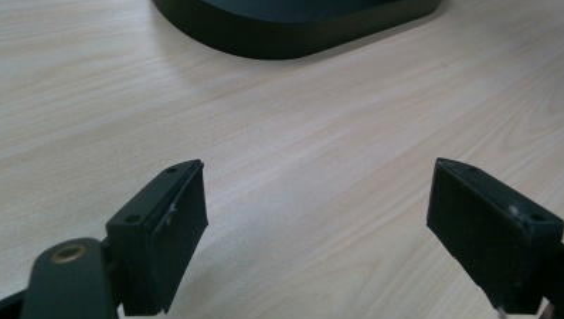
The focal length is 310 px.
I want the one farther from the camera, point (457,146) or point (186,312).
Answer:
Farther: point (457,146)
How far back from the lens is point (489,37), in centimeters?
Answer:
About 28.9 centimeters.
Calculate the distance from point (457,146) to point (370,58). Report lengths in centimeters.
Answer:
Roughly 8.8 centimeters in a straight line.
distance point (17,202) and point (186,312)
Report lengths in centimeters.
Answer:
roughly 8.3 centimeters
